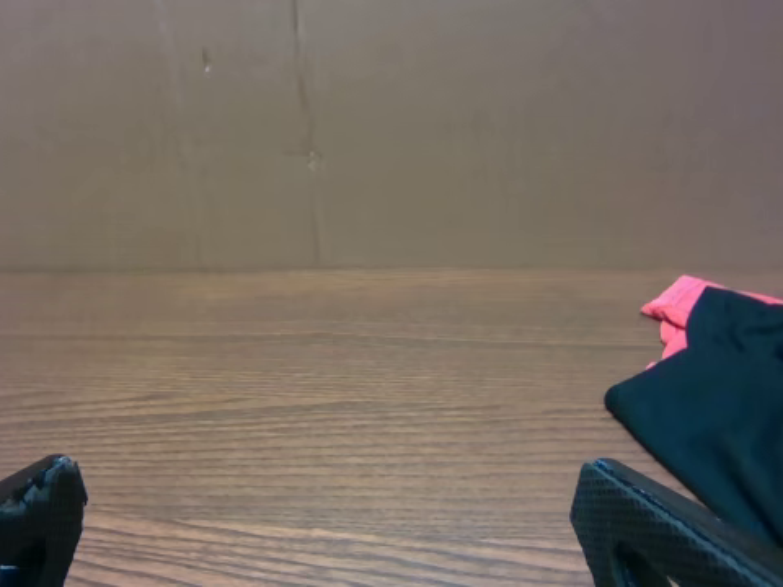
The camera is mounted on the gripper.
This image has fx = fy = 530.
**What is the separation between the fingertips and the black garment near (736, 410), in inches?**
14.3 in

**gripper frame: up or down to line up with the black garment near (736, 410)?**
down

